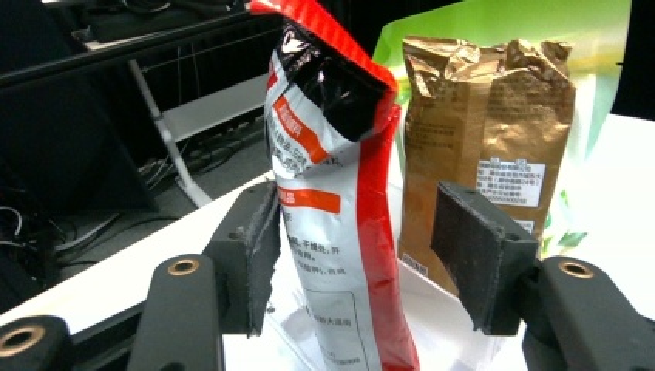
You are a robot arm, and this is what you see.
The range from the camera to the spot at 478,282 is 8.1 cm.
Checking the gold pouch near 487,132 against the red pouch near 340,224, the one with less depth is the red pouch.
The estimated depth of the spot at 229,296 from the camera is 7.1 cm.
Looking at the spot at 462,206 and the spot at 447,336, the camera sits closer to the spot at 462,206.
